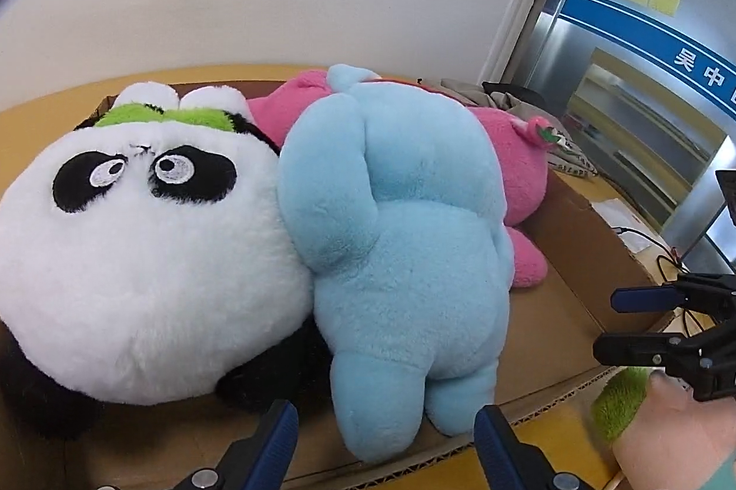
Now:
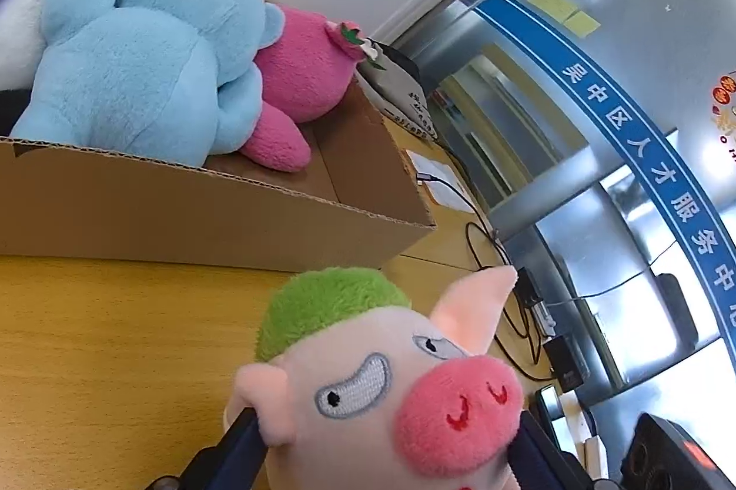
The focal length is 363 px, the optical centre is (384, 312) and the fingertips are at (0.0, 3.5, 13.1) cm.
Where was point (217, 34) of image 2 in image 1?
[490, 209]
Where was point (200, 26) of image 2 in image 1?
[477, 208]
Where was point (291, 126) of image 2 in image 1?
[525, 241]
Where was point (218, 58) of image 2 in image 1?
[491, 229]
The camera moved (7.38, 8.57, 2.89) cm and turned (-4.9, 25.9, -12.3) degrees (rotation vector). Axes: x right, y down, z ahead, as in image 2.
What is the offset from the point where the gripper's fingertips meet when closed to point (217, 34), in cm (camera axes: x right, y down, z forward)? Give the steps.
Same point in image 1: (490, 209)
Lens distortion: too large to triangulate
Depth ≈ 12.7 cm
Right of the camera ≈ -8.4 cm
Down from the camera ≈ -13.9 cm
Offset = (right, down, depth) - fingertips = (-8.4, -13.9, 12.7) - (0.0, 3.5, 13.1) = (-8.4, -17.4, -0.4) cm
If I closed now, would that point be between the fingertips? no
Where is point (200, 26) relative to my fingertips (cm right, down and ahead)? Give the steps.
Same point in image 1: (477, 208)
Lens distortion: too large to triangulate
Depth ≈ 11.4 cm
Right of the camera ≈ -8.7 cm
Down from the camera ≈ -13.5 cm
Offset = (right, down, depth) - fingertips = (-8.7, -13.5, 11.4) - (0.0, 3.5, 13.1) = (-8.7, -17.0, -1.7) cm
If I closed now, would that point be between the fingertips? no
